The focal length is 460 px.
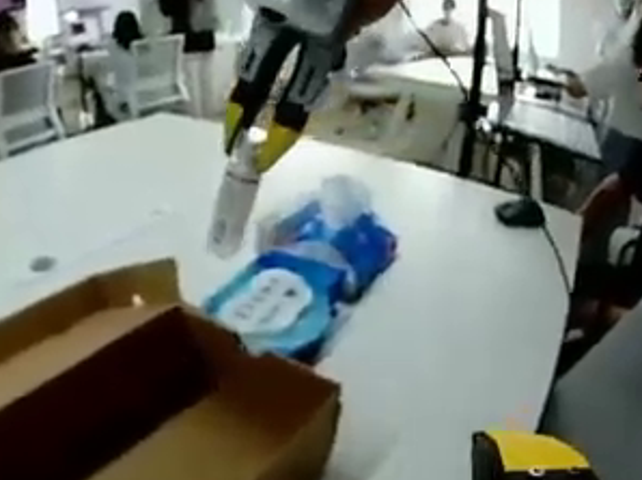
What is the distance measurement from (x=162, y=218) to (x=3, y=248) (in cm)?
25.9

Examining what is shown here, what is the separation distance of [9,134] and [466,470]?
2.789 metres

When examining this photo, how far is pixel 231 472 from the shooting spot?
0.310m

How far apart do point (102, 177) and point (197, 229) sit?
1.065 feet

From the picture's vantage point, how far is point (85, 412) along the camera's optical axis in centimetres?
28.7

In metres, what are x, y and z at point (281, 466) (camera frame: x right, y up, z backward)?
(-0.018, -0.131, -0.242)

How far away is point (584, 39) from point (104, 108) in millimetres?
4420

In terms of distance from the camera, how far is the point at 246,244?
62.0 cm

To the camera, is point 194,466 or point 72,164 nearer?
point 194,466

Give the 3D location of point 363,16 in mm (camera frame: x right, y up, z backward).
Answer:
(44, 193, -364)

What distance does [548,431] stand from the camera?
367 millimetres

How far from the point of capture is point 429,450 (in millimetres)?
344

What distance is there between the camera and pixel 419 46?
14.111 ft

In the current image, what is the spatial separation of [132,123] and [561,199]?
1.918m

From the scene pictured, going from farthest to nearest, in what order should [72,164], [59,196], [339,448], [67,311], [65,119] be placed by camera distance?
[65,119] → [72,164] → [59,196] → [67,311] → [339,448]

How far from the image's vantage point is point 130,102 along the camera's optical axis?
2929mm

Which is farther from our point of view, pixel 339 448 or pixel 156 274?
pixel 156 274

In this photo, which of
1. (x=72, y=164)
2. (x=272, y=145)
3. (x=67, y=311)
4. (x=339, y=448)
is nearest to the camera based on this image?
(x=339, y=448)

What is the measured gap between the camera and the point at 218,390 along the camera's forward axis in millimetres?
370

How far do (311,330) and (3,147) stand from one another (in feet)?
8.426

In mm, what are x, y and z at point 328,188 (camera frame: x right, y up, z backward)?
(9, 59, -527)

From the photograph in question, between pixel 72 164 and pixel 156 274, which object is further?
pixel 72 164

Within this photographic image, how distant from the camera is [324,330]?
433 mm
